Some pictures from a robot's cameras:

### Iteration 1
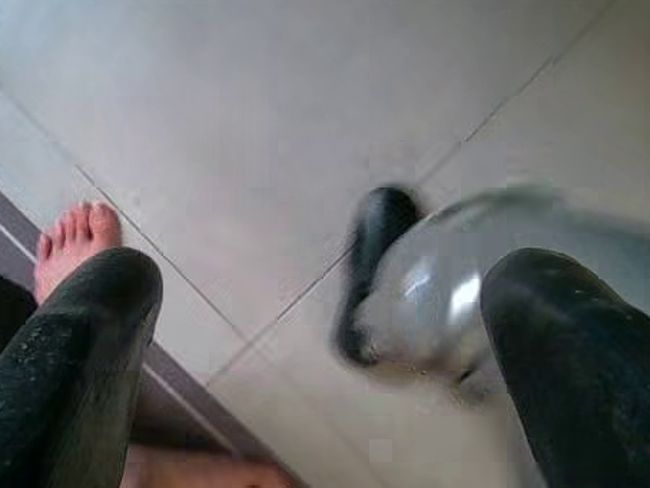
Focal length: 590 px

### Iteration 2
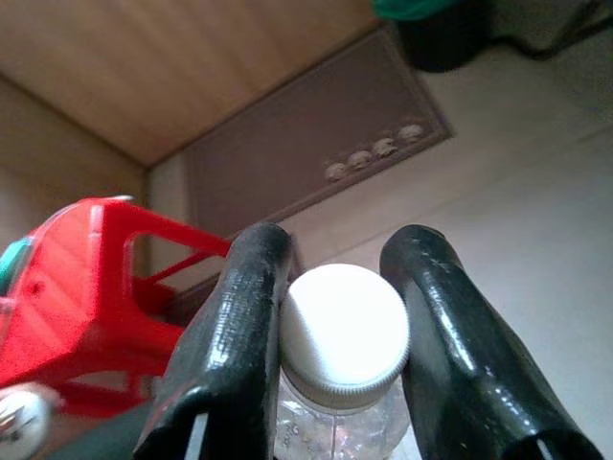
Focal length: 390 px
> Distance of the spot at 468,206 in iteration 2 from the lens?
85.4 centimeters

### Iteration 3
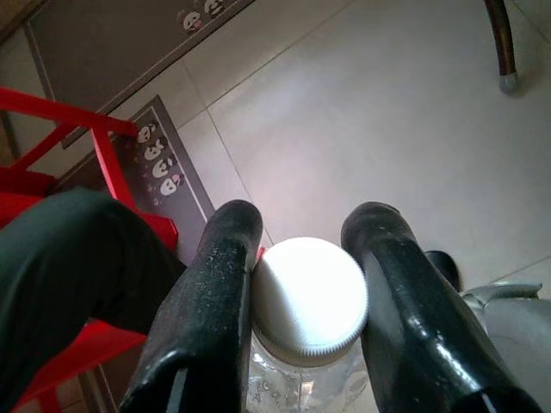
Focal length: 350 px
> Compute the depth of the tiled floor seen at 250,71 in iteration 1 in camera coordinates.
62.2 centimeters
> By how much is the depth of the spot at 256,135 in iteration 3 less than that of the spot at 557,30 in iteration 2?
14.8 centimeters
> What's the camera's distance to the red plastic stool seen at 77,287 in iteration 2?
55.6 centimeters
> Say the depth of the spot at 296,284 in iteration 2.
7.9 centimeters
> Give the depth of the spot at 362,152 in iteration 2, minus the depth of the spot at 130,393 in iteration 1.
94.6 centimeters
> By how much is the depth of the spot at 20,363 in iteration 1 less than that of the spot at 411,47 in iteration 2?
93.7 centimeters
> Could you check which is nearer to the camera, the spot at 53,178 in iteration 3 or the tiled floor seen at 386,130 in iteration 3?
the tiled floor seen at 386,130 in iteration 3
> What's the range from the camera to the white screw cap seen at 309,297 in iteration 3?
7.4 centimeters
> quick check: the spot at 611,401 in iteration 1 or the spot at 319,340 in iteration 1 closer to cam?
the spot at 611,401 in iteration 1
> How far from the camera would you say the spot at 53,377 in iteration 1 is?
6.1 centimeters
